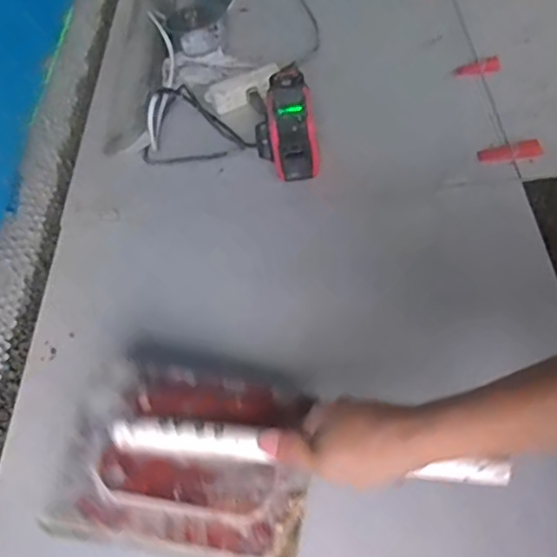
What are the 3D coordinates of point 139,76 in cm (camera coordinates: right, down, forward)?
(-23.5, -34.0, 105.6)

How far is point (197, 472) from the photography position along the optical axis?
0.511 metres

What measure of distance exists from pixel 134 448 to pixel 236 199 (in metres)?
0.428

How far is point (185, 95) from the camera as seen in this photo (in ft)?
3.074

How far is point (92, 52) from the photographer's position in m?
1.103

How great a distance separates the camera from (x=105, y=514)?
49.9cm

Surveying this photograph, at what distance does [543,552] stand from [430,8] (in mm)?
949

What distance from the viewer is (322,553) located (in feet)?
1.833

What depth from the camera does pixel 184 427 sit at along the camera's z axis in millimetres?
518

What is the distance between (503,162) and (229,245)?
0.396 m

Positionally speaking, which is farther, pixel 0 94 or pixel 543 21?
pixel 543 21

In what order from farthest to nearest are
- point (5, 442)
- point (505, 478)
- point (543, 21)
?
point (543, 21) > point (5, 442) > point (505, 478)

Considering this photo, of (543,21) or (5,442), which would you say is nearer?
(5,442)

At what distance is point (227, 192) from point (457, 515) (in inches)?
20.32

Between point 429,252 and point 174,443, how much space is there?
448 millimetres

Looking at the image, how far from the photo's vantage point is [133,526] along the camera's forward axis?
49.9 centimetres

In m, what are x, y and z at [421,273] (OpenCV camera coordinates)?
(0.190, -0.006, 0.802)

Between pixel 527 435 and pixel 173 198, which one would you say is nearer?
pixel 527 435

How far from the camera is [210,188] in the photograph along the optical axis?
34.22 inches

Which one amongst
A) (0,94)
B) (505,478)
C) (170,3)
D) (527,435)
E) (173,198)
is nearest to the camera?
(527,435)

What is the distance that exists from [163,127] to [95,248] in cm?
22.3

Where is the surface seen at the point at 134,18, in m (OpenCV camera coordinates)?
(-0.273, -0.493, 1.197)

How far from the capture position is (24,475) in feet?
2.077
